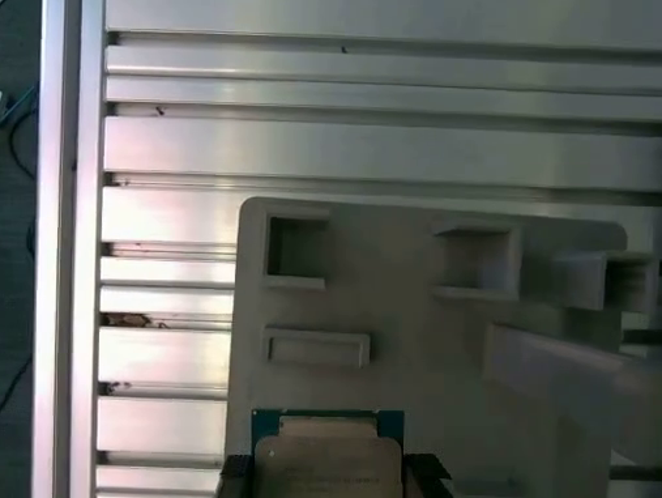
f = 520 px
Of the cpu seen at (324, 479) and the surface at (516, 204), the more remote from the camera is the surface at (516, 204).
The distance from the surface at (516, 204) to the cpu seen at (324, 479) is two hundred ten millimetres.
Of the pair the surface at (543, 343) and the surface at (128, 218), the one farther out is the surface at (128, 218).
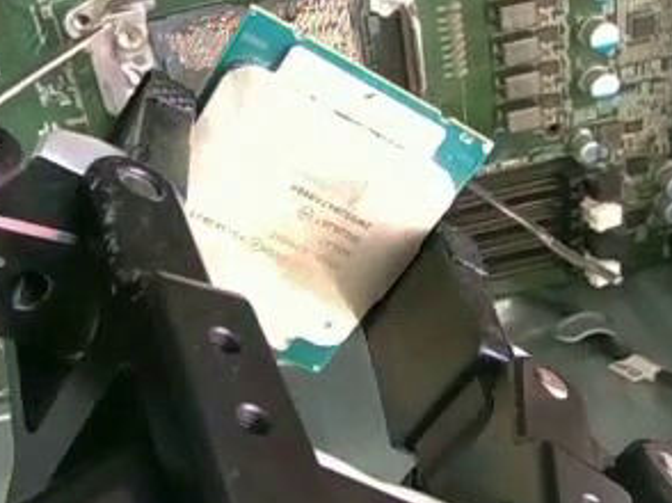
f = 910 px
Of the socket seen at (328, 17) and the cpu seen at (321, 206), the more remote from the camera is the socket.
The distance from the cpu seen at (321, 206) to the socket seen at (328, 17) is one hundred fourteen millimetres.
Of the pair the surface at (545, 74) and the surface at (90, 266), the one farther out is the surface at (545, 74).
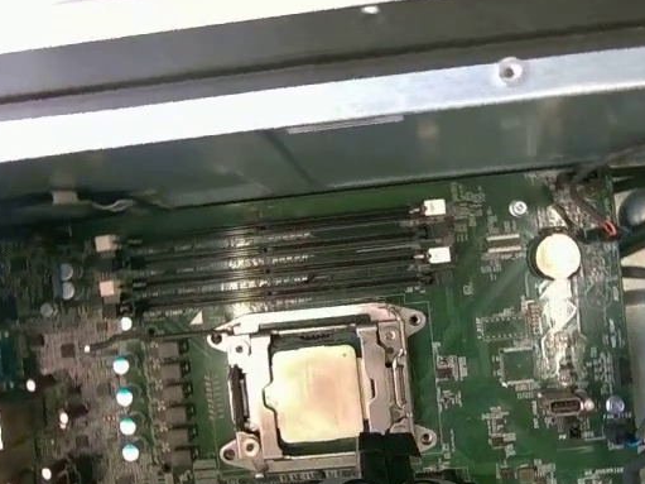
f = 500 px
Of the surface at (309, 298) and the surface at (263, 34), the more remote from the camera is the surface at (309, 298).
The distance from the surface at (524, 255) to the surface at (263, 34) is one hundred eighty-one millimetres.
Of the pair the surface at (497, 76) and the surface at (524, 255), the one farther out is the surface at (524, 255).
